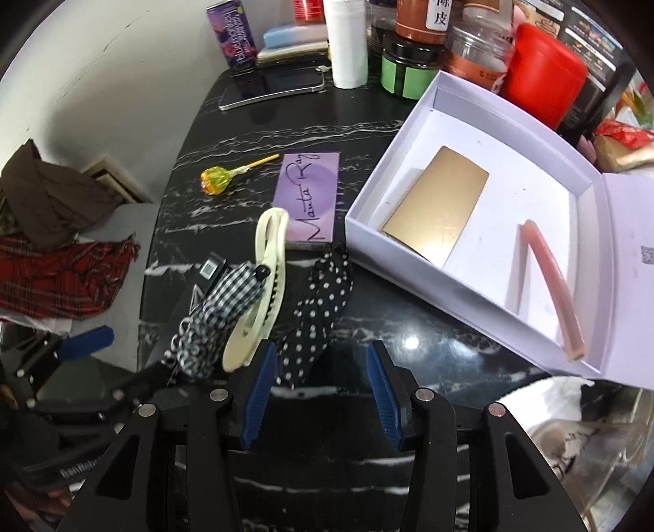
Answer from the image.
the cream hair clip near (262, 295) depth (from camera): 6.3 inches
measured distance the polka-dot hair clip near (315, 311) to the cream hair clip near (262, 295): 1.4 inches
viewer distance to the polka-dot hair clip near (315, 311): 6.1 inches
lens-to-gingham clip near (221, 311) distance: 5.8 inches
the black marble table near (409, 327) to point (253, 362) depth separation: 2.9 inches
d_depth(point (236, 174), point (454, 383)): 2.4 inches
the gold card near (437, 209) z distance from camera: 5.7 inches
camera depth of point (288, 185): 7.6 inches
